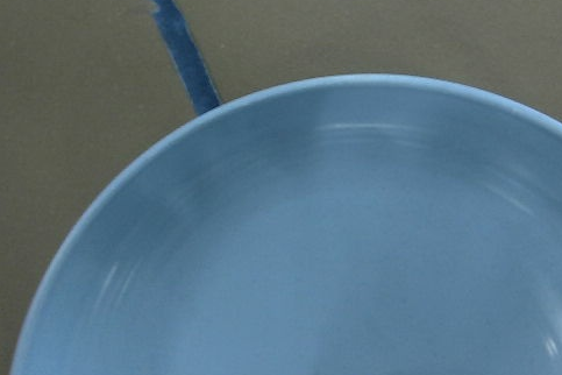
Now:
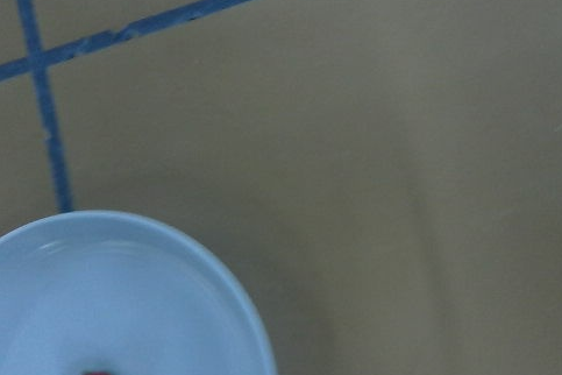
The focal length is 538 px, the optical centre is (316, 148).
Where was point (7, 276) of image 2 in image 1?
[145, 242]
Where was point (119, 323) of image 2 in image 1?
[354, 284]
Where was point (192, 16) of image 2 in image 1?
out of view
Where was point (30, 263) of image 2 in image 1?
[180, 212]
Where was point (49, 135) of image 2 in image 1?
[158, 6]
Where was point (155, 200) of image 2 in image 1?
[365, 69]
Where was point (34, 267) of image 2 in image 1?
[187, 218]
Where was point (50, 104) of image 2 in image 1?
out of view
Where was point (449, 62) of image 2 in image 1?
out of view
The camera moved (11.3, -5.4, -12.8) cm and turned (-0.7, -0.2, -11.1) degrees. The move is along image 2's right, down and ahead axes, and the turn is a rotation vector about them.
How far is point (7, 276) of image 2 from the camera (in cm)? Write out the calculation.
Match in image 1: (145, 242)
Lens distortion: small
Corrected for the turn = (145, 242) rotated by (0.7, 0.2, 11.1) degrees = (133, 201)
Parallax in x = 133 - 7 = 126 px
Pixels from centre = 133 - 316 = -183 px
Depth = (focal length * move right - pixels from centre * move ahead) / parallax = (538 * 11.3 - (-183) * (-12.8)) / 126 = (6079.4 - 2342.4) / 126 = 3737 / 126 = 29.7 cm
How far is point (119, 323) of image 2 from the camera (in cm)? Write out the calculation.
Match in image 1: (354, 284)
Lens distortion: small
Corrected for the turn = (354, 284) rotated by (0.7, 0.2, 11.1) degrees = (330, 282)
Parallax in x = 330 - 119 = 211 px
Pixels from centre = 330 - 316 = 14 px
Depth = (focal length * move right - pixels from centre * move ahead) / parallax = (538 * 11.3 - 14 * (-12.8)) / 211 = (6079.4 - (-179.2)) / 211 = 6258.6 / 211 = 29.7 cm
